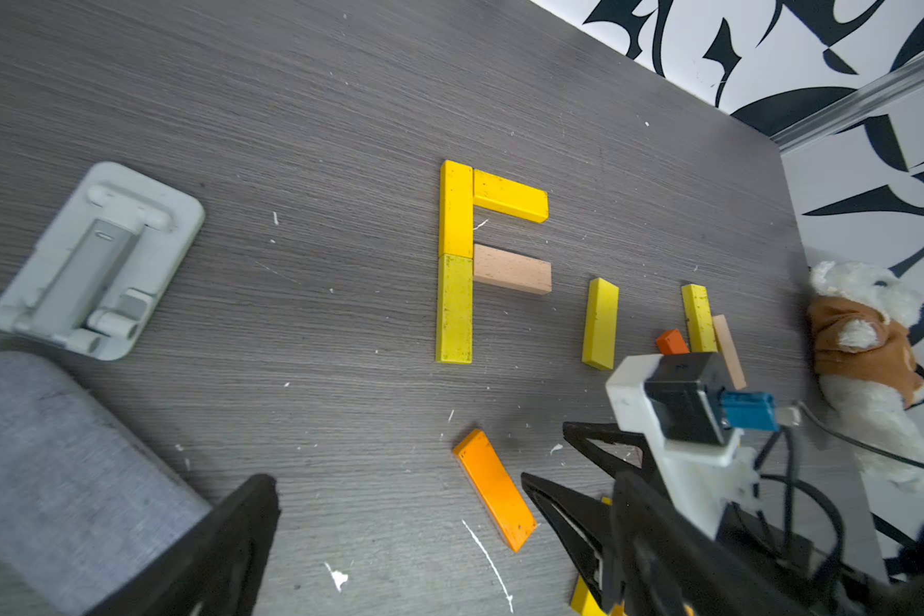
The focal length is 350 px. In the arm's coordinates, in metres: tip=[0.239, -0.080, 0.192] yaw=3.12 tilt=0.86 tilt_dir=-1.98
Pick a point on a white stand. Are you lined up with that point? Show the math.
White stand: pixel (96, 258)
Going straight down, the gripper lands at: (336, 447)
Error right in the image: about -0.149 m
Error up in the image: about 0.103 m
Image right, in the arm's axes = (cos(yaw), sin(yaw)) = (cos(3.12), sin(3.12)) = (-1.000, 0.022)
Image up, in the arm's axes = (-sin(yaw), cos(yaw)) = (-0.022, -1.000)
Move = error right * image right + error up * image up = -0.149 * (-1.000, 0.022) + 0.103 * (-0.022, -1.000) = (0.147, -0.106) m
Target = tip + move = (0.239, -0.080) + (0.147, -0.106) = (0.386, -0.186) m
Length of the move = sqrt(0.147^2 + (-0.106)^2) = 0.181 m
Lined up (within 0.02 m)? 0.181 >= 0.02, so no
